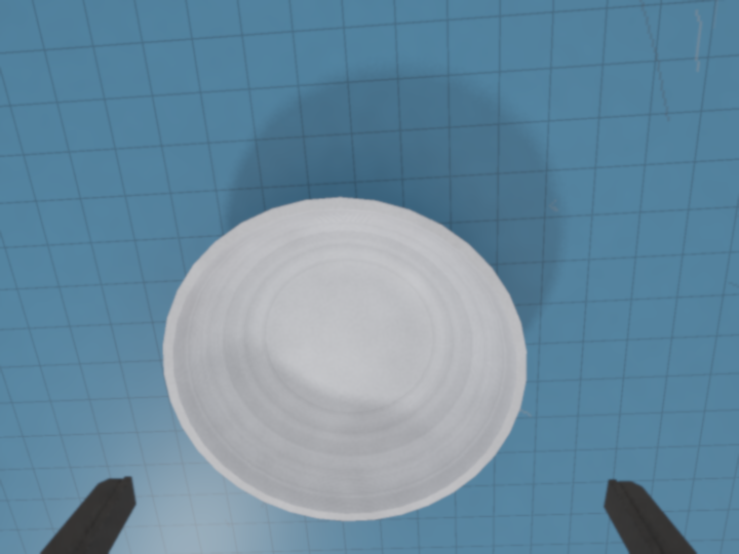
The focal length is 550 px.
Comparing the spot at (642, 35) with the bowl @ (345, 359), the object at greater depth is the bowl @ (345, 359).
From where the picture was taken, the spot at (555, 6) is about 16.2 centimetres away.
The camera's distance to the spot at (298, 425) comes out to 20.3 centimetres.
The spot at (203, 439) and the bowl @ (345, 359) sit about 5.4 centimetres from each other.
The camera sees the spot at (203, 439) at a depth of 18.2 centimetres.
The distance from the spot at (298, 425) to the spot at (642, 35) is 17.0 centimetres.
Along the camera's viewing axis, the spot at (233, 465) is 18.6 centimetres out.
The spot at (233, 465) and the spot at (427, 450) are 6.7 centimetres apart.
